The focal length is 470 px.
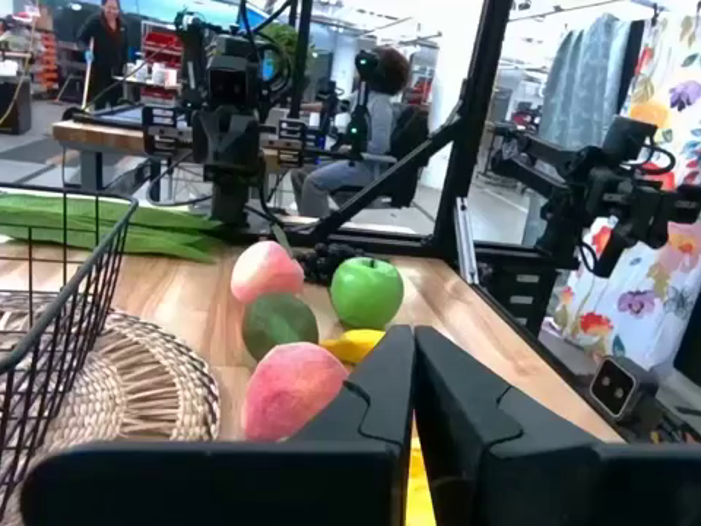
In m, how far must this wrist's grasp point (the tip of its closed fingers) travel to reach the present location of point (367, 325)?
0.434

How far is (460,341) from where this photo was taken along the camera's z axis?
55.3 centimetres

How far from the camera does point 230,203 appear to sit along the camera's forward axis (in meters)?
0.735

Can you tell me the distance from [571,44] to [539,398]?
129.21 inches

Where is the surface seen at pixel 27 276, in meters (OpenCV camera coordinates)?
(-0.358, 0.016, 0.540)

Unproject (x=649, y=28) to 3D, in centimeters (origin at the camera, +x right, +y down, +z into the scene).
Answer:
(147.8, -116.0, 224.3)

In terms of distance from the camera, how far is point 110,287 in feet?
1.392

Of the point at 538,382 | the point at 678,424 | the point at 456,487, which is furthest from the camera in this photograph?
the point at 538,382

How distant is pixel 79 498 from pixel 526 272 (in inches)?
35.46

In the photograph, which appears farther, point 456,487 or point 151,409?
point 151,409

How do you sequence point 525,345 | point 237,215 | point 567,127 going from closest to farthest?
point 525,345 < point 237,215 < point 567,127

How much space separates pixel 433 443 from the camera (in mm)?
83

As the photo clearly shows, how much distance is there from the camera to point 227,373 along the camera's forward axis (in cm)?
42.9

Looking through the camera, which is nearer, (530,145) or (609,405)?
(609,405)

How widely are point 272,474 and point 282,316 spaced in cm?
39.4

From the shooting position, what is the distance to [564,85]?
2.991 m

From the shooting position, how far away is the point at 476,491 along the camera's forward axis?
60 millimetres

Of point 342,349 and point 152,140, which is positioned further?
point 152,140

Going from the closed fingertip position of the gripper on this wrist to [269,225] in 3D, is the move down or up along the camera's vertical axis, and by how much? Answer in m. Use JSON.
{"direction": "up", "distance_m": 0.079}

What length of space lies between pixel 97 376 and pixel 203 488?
41.2 cm

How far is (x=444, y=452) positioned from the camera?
0.075 m

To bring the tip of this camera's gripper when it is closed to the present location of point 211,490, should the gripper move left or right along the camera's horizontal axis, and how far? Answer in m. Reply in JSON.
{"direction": "left", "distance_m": 0.027}

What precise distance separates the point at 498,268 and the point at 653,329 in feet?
5.350

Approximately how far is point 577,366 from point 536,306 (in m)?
0.368

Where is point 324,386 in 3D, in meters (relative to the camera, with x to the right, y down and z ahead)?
(-0.017, 0.084, 0.322)

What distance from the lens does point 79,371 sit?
1.292 ft

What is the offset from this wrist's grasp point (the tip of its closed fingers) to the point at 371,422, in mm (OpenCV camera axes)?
(-13, 1, -46)
